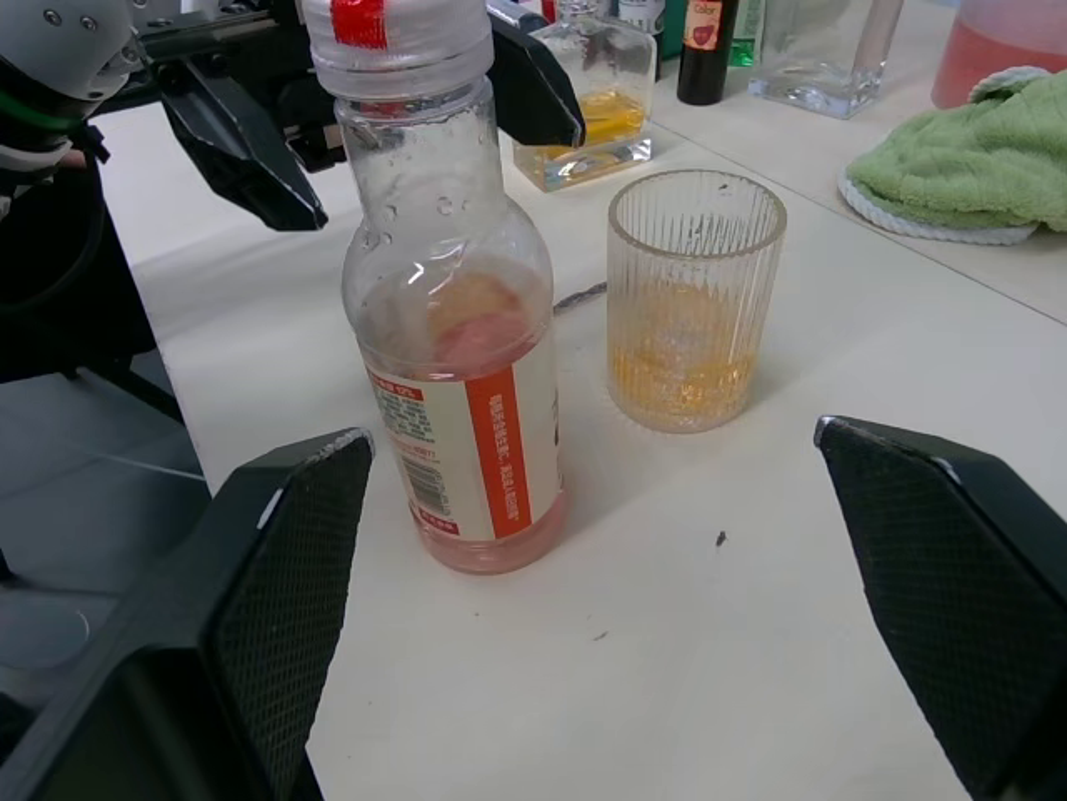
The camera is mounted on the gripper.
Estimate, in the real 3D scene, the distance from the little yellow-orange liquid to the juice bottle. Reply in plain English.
About 5 inches apart.

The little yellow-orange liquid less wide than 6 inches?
yes

